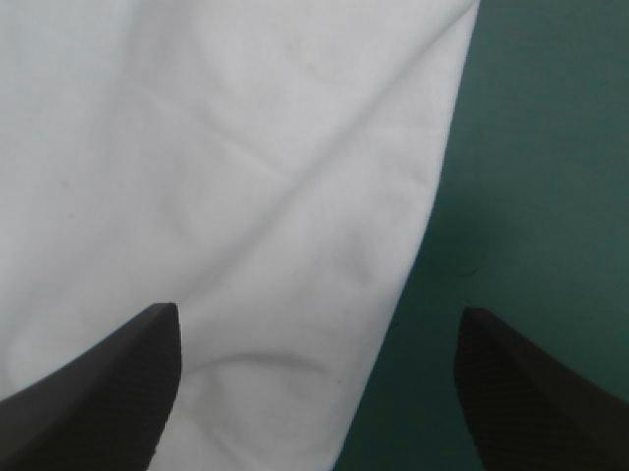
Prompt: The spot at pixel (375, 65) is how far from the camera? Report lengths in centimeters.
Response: It's roughly 16 cm from the lens.

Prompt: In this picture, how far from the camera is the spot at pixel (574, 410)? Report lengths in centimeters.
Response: 8 cm or so.

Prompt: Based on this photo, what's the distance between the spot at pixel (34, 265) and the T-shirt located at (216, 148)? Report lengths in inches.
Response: That's roughly 3 in.

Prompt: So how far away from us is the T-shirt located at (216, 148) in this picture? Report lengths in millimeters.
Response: Close to 163 mm.

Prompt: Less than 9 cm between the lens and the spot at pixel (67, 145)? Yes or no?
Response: No

